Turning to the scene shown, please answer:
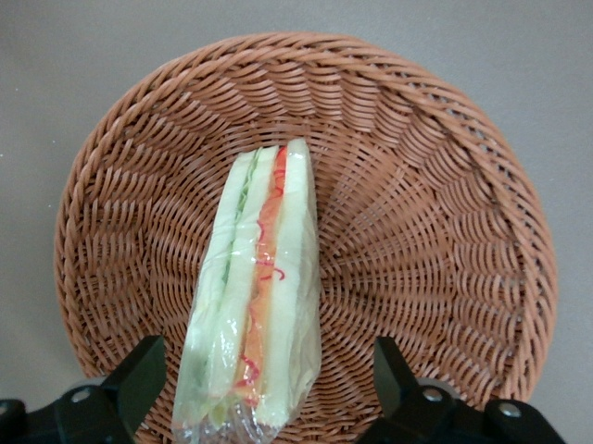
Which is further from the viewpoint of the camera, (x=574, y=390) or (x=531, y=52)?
(x=574, y=390)

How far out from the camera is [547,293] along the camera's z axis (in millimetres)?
181

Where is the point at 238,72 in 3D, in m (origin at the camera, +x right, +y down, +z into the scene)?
(-0.033, -0.083, 0.193)

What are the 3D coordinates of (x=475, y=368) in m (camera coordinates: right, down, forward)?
(0.107, 0.086, 0.216)

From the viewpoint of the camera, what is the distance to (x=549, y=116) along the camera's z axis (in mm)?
217

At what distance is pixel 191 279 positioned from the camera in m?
0.261

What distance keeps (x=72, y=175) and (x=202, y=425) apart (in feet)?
0.544

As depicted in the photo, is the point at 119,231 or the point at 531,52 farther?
the point at 119,231

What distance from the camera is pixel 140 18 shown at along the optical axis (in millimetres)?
244

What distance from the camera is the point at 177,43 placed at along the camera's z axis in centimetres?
24.3

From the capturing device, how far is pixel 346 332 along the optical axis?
9.85 inches

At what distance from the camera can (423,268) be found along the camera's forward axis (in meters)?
0.233

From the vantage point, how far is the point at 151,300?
270 mm

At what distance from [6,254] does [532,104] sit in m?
0.406

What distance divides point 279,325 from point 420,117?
0.411 ft

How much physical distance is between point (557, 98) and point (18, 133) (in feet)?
1.233

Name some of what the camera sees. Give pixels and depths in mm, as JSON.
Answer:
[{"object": "basket", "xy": [435, 213], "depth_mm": 225}, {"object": "sandwich", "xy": [255, 305], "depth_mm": 156}]

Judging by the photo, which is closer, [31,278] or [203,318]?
[203,318]
